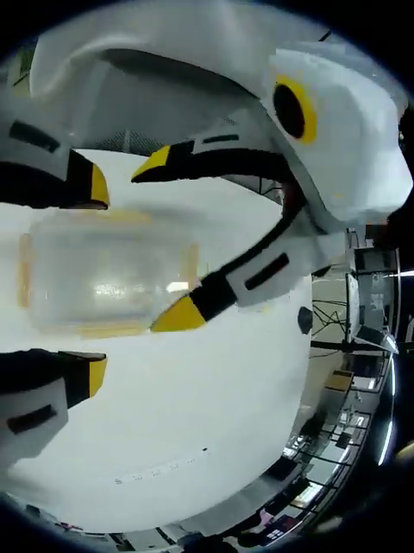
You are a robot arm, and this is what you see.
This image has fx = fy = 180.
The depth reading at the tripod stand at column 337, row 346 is 24.6 inches.
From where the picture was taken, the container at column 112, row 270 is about 8.6 inches away.
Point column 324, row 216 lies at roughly 2.3 inches from the camera.
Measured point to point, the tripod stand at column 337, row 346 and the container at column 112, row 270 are 37.8 inches apart.
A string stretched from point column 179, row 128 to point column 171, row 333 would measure 13.7 inches.
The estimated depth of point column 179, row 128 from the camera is 9.6 inches.
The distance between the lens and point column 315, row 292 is 87.1 inches.
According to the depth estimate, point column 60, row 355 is 2.8 inches from the camera.
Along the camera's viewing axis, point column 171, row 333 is 10.1 inches out.
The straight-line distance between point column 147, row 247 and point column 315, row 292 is 106.2 inches.
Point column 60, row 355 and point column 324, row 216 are 5.6 inches apart.
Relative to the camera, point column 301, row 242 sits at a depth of 2.9 inches.
